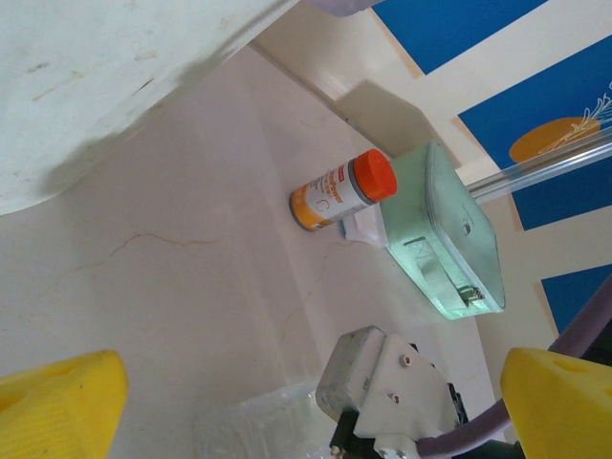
Left of the end effector or right of it, where's the jar? right
what depth is the jar at
(Unit: cm) 37.5 centimeters
